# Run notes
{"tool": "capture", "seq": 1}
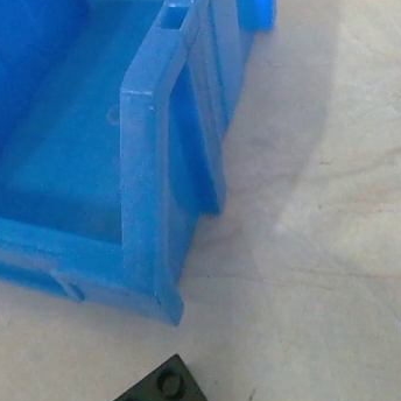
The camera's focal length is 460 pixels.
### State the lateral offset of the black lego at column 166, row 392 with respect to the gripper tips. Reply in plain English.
I'd say 0.2 in to the left.

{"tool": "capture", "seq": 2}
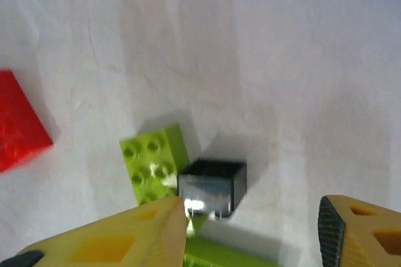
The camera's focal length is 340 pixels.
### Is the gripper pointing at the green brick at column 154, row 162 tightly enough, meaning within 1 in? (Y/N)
N

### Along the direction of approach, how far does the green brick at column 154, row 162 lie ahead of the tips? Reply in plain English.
Still 3.4 in.

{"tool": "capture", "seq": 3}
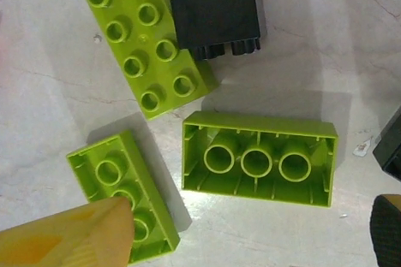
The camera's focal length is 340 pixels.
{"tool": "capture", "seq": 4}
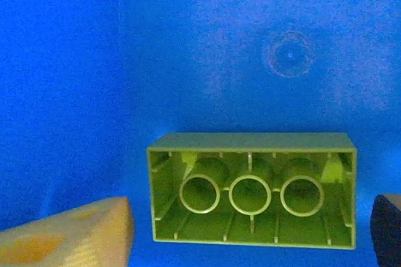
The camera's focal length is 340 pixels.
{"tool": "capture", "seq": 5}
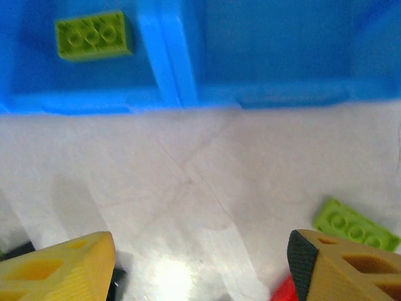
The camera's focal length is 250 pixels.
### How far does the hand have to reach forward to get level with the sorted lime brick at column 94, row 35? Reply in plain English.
6.8 in ahead.

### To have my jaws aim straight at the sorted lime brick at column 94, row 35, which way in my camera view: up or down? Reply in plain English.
Up.

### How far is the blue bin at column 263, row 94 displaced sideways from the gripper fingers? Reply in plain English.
Maybe 1.7 in to the right.

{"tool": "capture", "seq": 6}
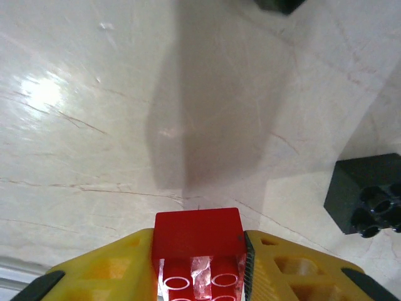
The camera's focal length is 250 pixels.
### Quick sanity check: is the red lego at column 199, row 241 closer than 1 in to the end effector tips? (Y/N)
Y

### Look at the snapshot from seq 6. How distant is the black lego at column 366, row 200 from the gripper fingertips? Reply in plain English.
approx 2.9 in

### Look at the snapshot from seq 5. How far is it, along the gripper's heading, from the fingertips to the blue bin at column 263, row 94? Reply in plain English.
Roughly 4.0 in.

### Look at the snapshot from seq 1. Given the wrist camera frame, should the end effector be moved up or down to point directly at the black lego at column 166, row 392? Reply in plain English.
Should be down.

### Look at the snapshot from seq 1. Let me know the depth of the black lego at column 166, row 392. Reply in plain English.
6.5 in, roughly.

